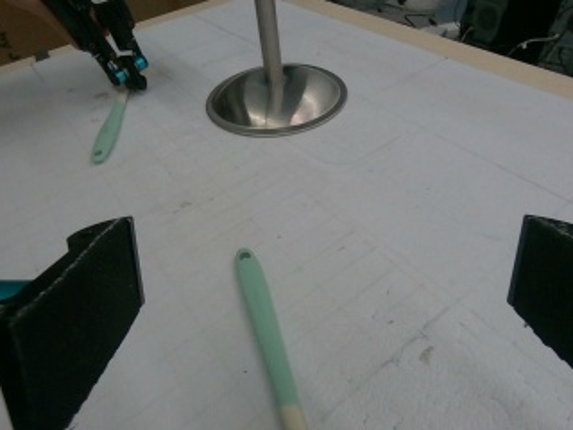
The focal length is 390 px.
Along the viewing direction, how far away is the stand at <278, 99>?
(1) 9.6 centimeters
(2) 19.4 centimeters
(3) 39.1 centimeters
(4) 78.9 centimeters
3

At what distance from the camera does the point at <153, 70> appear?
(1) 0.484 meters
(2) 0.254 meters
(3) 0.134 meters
1

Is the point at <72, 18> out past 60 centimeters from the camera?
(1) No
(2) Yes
1

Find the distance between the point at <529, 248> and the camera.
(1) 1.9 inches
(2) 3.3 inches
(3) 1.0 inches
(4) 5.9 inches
2

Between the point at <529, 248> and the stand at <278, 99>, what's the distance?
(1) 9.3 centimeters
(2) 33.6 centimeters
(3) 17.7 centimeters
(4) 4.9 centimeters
2

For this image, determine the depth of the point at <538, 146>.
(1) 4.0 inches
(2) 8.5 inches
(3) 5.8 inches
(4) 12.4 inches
4

